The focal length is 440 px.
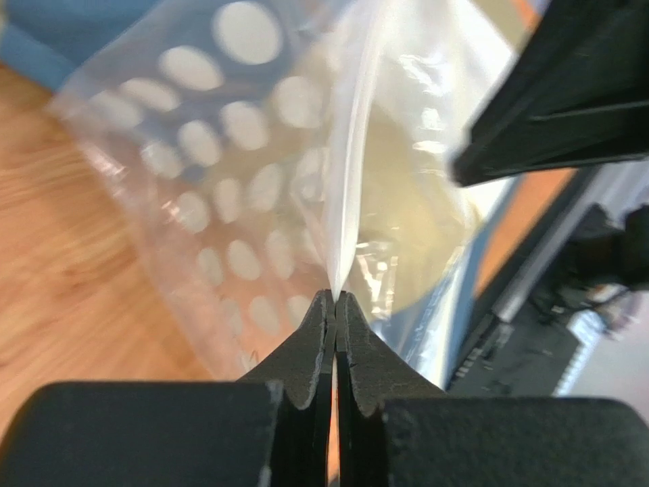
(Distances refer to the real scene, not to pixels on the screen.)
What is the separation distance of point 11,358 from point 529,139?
0.36 m

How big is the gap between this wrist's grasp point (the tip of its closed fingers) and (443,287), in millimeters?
229

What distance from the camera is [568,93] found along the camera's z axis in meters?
0.16

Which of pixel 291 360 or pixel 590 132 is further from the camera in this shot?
pixel 590 132

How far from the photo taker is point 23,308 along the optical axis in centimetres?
32.9

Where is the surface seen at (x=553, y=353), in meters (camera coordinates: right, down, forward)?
(0.275, 0.132, 0.514)

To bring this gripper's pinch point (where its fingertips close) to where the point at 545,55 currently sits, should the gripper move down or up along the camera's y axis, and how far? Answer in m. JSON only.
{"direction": "up", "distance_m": 0.089}

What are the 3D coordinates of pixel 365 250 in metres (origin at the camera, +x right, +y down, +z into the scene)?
(0.031, 0.005, 0.333)

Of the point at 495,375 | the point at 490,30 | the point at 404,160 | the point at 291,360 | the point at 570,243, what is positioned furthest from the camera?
the point at 570,243

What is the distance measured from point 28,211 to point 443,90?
1.085 ft

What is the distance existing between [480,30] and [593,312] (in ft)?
1.31

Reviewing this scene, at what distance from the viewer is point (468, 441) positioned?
31 mm

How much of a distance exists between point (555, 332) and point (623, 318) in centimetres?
13.1

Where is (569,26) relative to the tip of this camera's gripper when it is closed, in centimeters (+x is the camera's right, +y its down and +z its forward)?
(8.3, -9.7, 0.3)

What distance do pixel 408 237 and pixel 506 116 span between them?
0.18 metres

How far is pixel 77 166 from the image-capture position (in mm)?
362

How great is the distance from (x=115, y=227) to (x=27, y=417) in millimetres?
363

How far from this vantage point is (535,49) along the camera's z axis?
161 millimetres

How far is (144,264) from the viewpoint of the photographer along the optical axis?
1.195ft

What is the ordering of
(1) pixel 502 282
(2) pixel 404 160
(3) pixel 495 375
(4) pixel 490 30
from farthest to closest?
(1) pixel 502 282
(3) pixel 495 375
(4) pixel 490 30
(2) pixel 404 160

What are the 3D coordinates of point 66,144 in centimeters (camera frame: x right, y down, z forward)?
(-21.0, -8.1, 36.2)

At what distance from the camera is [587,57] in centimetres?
15.0

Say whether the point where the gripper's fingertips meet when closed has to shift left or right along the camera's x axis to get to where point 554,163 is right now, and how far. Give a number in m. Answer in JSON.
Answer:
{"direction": "right", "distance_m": 0.091}

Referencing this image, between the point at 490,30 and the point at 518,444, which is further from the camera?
the point at 490,30

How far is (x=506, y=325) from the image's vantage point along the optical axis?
501mm

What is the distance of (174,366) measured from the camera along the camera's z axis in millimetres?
360
